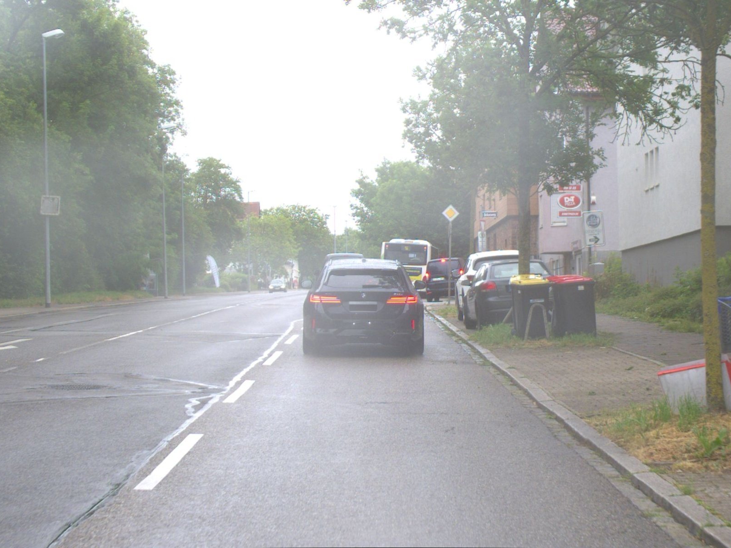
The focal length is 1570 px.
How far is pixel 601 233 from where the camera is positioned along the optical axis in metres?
54.1

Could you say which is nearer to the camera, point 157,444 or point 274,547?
point 274,547

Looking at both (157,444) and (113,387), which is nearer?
(157,444)

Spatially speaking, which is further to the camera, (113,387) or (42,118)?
(42,118)

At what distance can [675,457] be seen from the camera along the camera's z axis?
11362 millimetres

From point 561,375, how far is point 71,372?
633cm

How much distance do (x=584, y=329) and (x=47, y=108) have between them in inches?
1741

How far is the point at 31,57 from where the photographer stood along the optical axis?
61742mm

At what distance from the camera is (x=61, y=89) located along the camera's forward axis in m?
74.1

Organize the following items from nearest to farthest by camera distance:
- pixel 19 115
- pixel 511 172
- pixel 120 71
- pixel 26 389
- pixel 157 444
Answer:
pixel 157 444
pixel 26 389
pixel 511 172
pixel 19 115
pixel 120 71

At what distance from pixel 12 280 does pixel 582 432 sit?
52.1 metres

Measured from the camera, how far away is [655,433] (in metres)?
12.5

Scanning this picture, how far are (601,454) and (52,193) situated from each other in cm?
5023

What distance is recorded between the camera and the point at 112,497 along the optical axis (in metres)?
9.92

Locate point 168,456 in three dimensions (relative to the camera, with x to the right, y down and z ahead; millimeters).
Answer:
(-1502, 1382, 11957)

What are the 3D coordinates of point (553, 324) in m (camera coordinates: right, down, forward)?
(3.17, 0.85, 26.41)

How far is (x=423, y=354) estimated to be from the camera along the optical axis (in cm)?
2363

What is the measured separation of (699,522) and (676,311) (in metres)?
24.7

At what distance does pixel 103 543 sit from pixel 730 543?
333 cm

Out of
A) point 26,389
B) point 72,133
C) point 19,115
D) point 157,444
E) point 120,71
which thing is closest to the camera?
point 157,444

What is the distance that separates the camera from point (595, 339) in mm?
25619

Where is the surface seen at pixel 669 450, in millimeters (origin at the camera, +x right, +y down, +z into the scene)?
(2274, 1308, 11693)

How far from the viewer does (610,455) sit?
11991 millimetres
